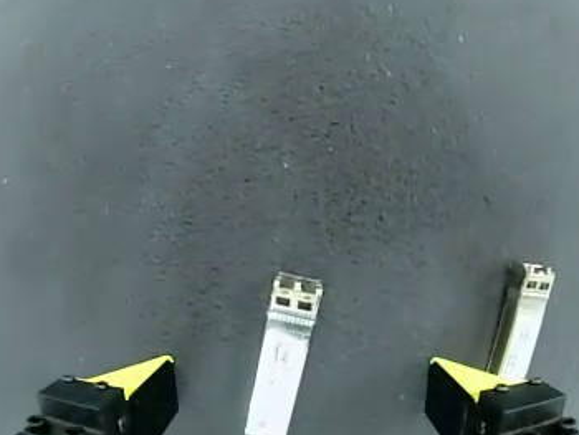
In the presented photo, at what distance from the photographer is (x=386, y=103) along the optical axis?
0.107m

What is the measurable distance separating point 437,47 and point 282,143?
0.068m

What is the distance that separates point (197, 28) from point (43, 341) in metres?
0.133

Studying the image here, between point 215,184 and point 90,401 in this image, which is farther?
point 215,184

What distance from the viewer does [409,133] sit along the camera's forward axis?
106 mm

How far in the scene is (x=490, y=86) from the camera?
0.348 feet

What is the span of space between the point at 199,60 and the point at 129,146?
0.038m

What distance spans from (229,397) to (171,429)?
28 millimetres

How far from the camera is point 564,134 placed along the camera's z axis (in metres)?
0.104

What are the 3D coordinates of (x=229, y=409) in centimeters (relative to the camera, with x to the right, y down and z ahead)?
(-2.1, 6.4, 10.3)

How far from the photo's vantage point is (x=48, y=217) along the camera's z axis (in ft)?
0.357

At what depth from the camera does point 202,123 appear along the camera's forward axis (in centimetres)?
10.8

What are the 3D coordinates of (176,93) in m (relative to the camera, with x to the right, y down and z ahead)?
(-0.039, -0.043, 0.109)

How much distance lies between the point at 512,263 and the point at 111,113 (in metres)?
0.152

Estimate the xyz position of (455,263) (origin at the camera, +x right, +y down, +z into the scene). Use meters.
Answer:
(0.054, 0.015, 0.104)

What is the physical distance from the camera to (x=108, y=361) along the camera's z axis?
0.106 metres

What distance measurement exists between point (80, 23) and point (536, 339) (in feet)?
0.736

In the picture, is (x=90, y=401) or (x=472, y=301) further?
(x=472, y=301)

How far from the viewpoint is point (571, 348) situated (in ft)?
0.328

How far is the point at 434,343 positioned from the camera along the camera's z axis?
0.103 metres

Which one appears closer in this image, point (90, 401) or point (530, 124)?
point (90, 401)
